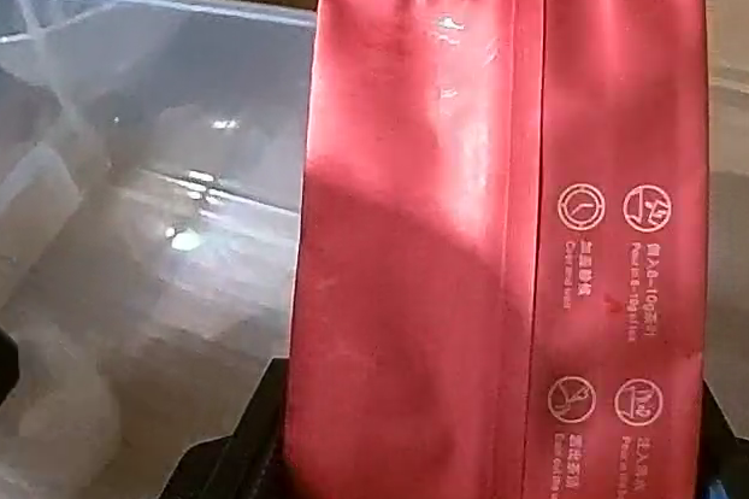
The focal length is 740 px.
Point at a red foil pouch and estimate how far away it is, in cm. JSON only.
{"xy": [506, 170], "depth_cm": 9.2}
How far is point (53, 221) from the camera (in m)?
0.221
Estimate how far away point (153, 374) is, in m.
0.188
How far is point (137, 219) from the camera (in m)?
0.227
